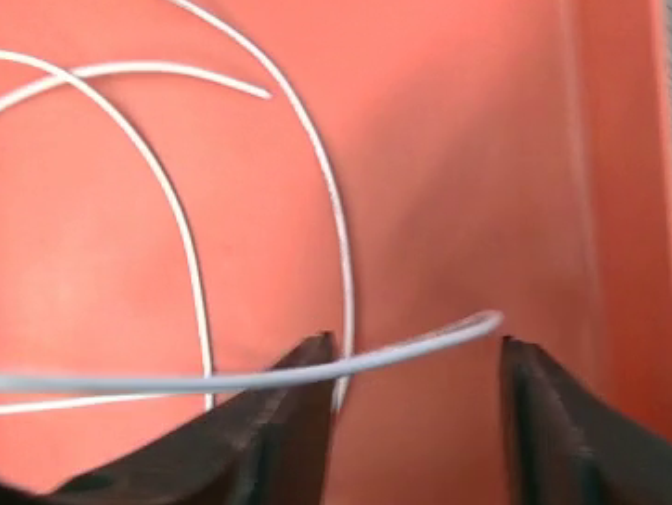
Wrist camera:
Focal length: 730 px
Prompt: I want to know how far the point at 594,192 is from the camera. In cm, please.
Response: From the lens, the point at 594,192 is about 16.4 cm away.

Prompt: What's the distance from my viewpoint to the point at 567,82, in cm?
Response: The point at 567,82 sits 16.8 cm from the camera.

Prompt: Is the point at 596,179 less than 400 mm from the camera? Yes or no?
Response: Yes.

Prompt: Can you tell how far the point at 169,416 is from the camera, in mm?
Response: Along the camera's viewing axis, the point at 169,416 is 178 mm out.

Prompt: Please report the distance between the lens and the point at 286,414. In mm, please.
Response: Along the camera's viewing axis, the point at 286,414 is 108 mm out.

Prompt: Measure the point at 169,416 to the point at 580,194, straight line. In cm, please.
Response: The segment joining the point at 169,416 and the point at 580,194 has a length of 11.1 cm.

